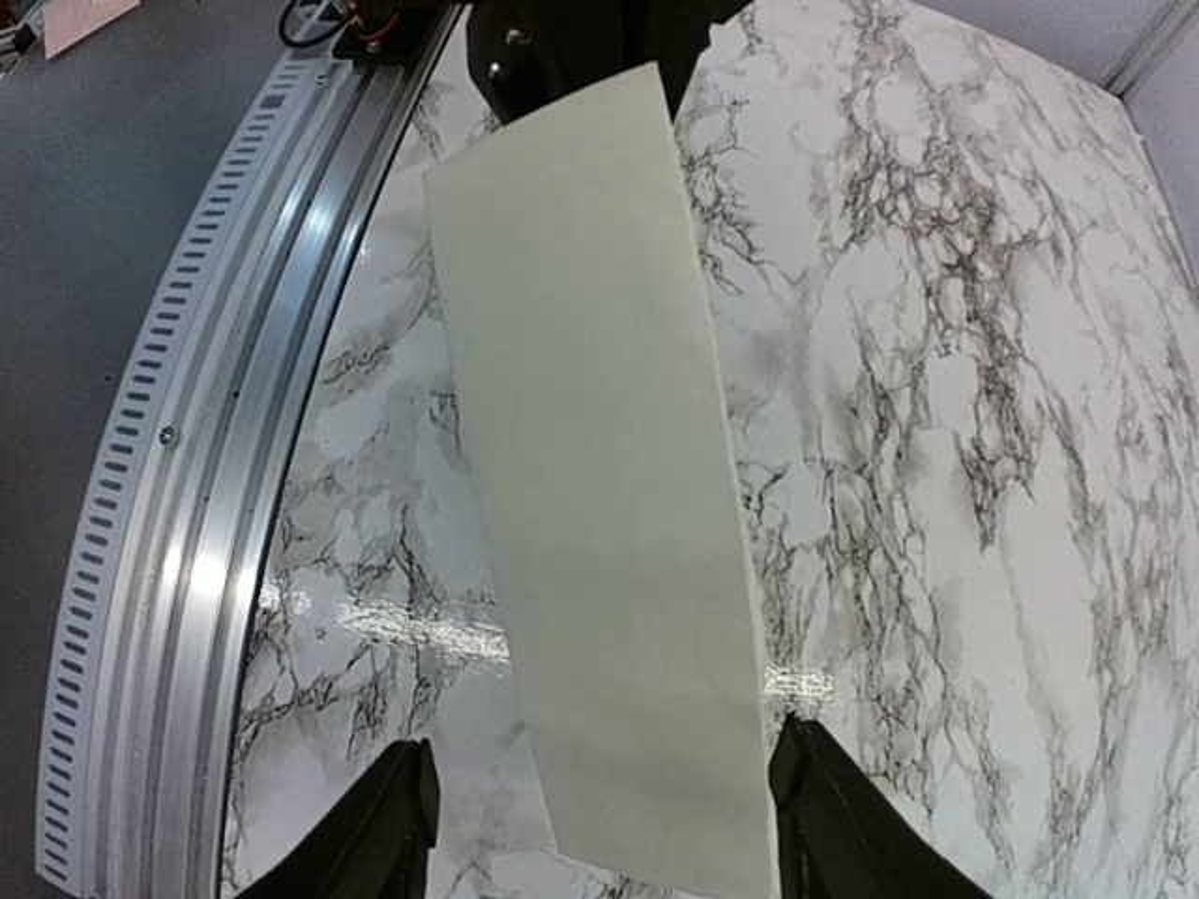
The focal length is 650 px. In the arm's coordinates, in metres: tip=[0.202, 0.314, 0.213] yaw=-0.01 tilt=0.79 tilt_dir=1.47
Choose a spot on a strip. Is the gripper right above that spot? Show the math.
Strip: pixel (564, 238)
Going straight down, the gripper lands at: (547, 699)
Offset right in the picture ≈ -0.004 m
Offset up in the picture ≈ 0.098 m
Picture right, in the arm's axes = (cos(yaw), sin(yaw)) = (cos(-0.01), sin(-0.01)) = (1.000, -0.010)
Picture up, in the arm's axes = (-sin(yaw), cos(yaw)) = (0.010, 1.000)
Move = offset right × picture right + offset up × picture up = -0.004 × (1.000, -0.010) + 0.098 × (0.010, 1.000) = (-0.003, 0.098) m
Target = tip + move = (0.202, 0.314) + (-0.003, 0.098) = (0.199, 0.412) m
Length of the move = √((-0.003)² + 0.098²) = 0.098 m
Lined up (within 0.02 m)? 0.098 ≥ 0.02, so no
